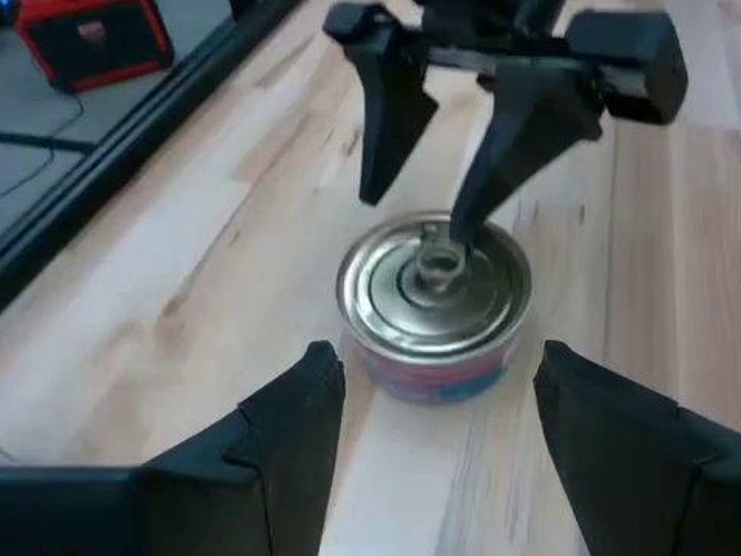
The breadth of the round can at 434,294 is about 7.8cm.
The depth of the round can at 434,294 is 21.2cm.
